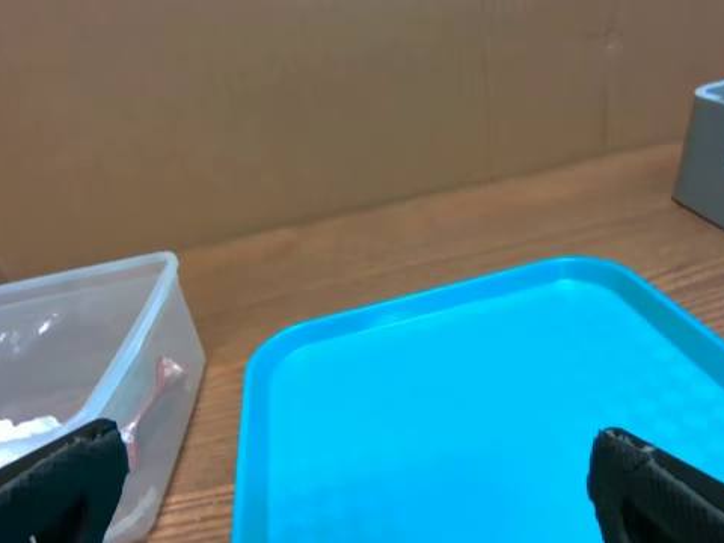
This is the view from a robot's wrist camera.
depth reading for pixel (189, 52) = 526 mm
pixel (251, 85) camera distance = 547 mm
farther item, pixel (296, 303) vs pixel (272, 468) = pixel (296, 303)
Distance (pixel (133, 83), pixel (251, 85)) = 129 mm
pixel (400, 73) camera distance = 552 mm
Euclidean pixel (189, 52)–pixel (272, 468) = 444 mm
